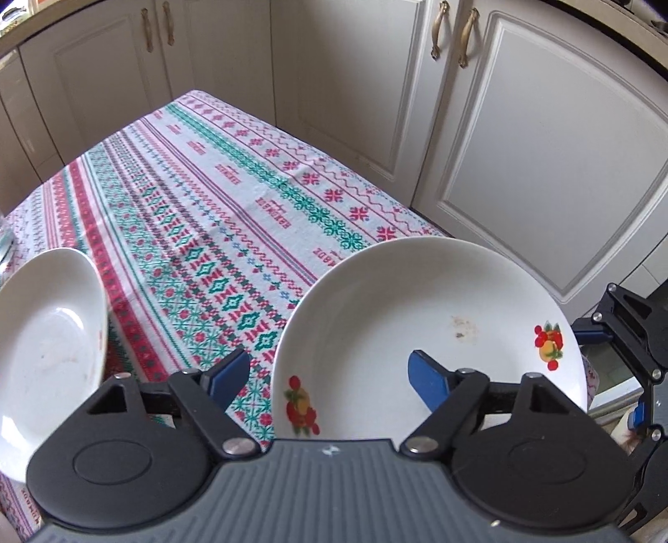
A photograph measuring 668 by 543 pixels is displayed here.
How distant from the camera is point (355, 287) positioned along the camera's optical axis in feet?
0.56

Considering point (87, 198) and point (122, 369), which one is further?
point (87, 198)

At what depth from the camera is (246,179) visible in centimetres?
26.2

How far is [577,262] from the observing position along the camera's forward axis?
567 millimetres

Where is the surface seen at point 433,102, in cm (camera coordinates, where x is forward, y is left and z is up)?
(60.2, -23.4, 41.1)

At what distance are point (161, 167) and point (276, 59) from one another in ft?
2.86

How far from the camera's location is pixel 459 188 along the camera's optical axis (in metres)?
0.72

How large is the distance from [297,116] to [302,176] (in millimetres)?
898

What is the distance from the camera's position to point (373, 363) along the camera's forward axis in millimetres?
168

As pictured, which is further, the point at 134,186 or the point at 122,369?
the point at 134,186

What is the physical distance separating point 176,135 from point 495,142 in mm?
619

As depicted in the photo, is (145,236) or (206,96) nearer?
(145,236)

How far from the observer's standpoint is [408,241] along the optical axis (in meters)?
0.17

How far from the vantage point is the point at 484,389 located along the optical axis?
87 mm

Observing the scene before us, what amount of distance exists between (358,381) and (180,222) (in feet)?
0.62

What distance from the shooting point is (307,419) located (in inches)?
5.67

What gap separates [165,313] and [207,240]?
6.5cm

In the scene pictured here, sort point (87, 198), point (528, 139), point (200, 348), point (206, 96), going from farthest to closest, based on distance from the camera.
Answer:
1. point (528, 139)
2. point (206, 96)
3. point (87, 198)
4. point (200, 348)

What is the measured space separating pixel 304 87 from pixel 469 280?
960 millimetres

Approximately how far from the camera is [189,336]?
183 millimetres

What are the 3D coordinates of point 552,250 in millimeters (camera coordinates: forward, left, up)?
(612, -535, 75)

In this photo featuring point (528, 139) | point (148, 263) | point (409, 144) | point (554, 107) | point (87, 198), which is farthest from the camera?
point (409, 144)

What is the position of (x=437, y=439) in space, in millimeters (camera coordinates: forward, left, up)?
(63, -25, -37)
